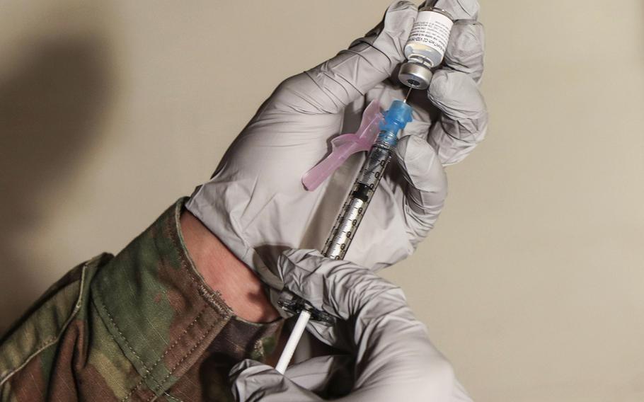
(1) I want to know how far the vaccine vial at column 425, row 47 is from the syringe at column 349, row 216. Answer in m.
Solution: 0.076 m
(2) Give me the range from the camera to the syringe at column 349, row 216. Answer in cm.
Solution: 43.2 cm
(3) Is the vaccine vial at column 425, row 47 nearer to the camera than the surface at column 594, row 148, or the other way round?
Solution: the vaccine vial at column 425, row 47
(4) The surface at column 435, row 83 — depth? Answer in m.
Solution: 0.434 m
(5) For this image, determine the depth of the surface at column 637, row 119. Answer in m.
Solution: 0.552 m
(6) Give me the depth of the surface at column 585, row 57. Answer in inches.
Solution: 22.3 in
